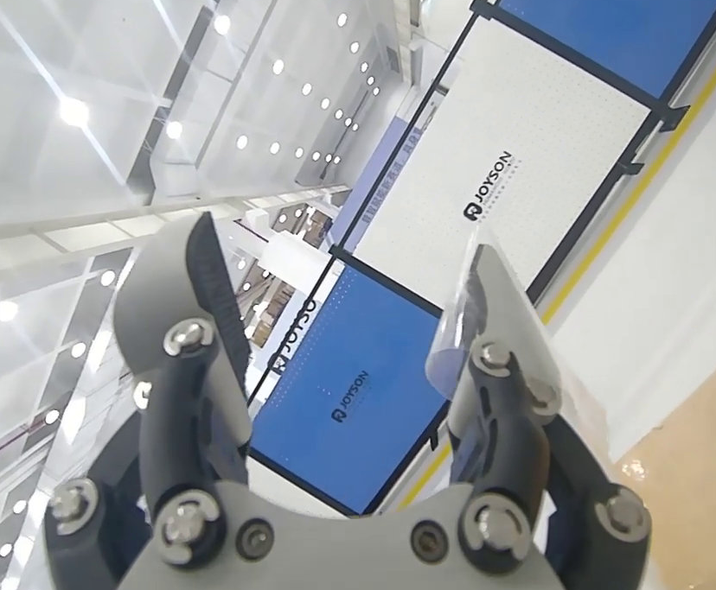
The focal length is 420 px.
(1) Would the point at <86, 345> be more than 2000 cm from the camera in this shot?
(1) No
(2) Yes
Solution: 1
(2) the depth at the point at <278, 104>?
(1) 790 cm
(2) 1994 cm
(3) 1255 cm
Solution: 3
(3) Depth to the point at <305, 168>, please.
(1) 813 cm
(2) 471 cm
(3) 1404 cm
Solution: 3
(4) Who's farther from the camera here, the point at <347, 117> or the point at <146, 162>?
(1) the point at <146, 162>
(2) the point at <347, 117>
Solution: 2
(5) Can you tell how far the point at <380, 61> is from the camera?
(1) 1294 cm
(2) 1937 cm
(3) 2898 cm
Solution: 1
